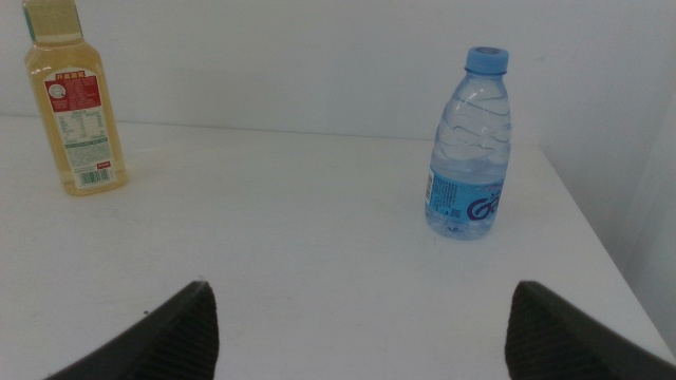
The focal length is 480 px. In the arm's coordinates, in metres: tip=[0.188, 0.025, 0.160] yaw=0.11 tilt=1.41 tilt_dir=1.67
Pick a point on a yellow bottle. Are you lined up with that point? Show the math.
Yellow bottle: at (77, 106)
Spot straight below the gripper: below the picture
Offset right in the picture ~ -0.239 m
Offset up in the picture ~ 0.326 m
Picture right, in the arm's axes = (cos(yaw), sin(yaw)) = (cos(0.11), sin(0.11)) = (0.994, 0.110)
Picture up, in the arm's axes = (-sin(yaw), cos(yaw)) = (-0.110, 0.994)
Move = offset right * picture right + offset up * picture up = -0.239 * (0.994, 0.110) + 0.326 * (-0.110, 0.994) = (-0.273, 0.298) m
New position = tip + move = (0.188, 0.025) + (-0.273, 0.298) = (-0.085, 0.323) m
Length of the move = sqrt((-0.273)**2 + 0.298**2) = 0.404 m
Lined up (within 0.02 m)? 0.404 >= 0.02, so no
